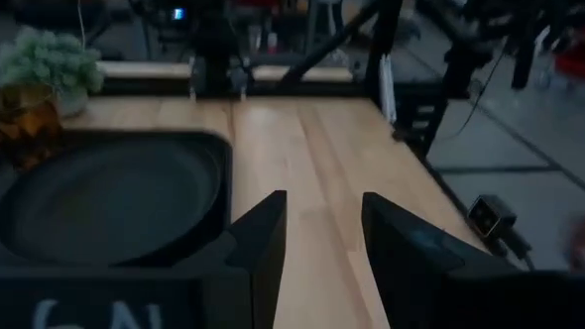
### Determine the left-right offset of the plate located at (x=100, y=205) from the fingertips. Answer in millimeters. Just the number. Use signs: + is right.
-270

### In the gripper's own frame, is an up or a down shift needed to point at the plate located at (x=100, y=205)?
down

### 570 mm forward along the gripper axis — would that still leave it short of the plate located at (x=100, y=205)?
No.

